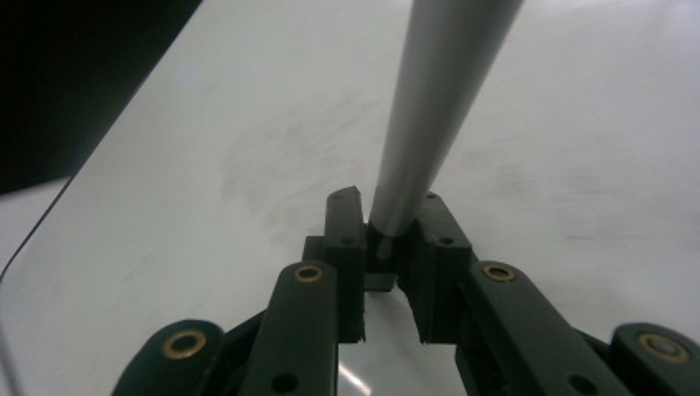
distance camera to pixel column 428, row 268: 3.0 in
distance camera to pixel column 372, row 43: 6.5 in
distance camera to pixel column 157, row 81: 9.8 in
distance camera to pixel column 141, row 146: 8.8 in
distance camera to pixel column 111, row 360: 6.3 in
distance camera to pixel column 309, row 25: 7.7 in
